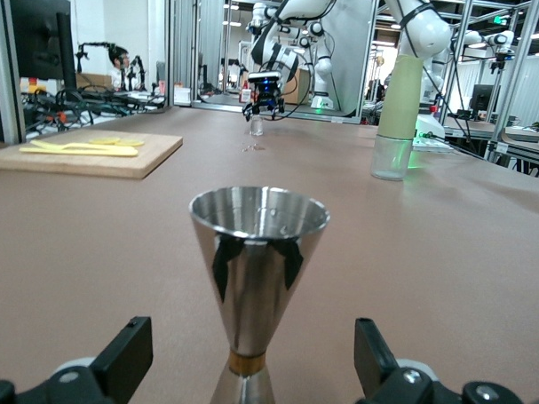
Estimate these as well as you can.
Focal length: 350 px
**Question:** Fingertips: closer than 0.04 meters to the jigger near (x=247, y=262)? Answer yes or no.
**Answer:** No

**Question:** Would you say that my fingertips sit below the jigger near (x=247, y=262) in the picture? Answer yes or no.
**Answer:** Yes

